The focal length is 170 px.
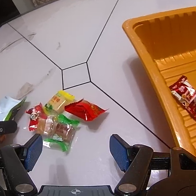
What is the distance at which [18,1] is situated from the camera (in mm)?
1146

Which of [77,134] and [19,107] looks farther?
[19,107]

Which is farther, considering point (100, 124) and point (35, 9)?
point (35, 9)

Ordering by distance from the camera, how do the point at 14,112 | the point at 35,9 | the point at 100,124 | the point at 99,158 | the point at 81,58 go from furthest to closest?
the point at 35,9, the point at 81,58, the point at 14,112, the point at 100,124, the point at 99,158

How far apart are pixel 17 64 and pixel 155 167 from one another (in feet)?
1.13

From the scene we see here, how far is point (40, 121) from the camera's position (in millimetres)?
222

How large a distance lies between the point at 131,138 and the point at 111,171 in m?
0.04

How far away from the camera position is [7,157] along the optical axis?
0.243ft

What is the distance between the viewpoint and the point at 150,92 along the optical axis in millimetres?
231

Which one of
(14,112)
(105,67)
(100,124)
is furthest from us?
(105,67)

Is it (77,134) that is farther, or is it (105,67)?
(105,67)

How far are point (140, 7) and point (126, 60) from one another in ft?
0.58

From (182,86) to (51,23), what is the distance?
13.59 inches

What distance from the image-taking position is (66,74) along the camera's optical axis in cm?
28.7

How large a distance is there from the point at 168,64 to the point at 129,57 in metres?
0.07

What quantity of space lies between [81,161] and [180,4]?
1.283ft

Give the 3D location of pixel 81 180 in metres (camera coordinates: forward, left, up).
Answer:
(0.186, 0.017, -0.095)

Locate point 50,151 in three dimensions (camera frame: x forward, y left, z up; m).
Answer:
(0.216, 0.061, -0.070)

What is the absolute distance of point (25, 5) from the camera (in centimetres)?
119.5

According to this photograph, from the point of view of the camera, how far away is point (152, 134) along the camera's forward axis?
0.20m

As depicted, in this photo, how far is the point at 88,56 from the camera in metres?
0.30

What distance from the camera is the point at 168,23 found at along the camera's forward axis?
21.7cm

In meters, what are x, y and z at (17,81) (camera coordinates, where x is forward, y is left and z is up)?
(0.310, 0.153, 0.032)
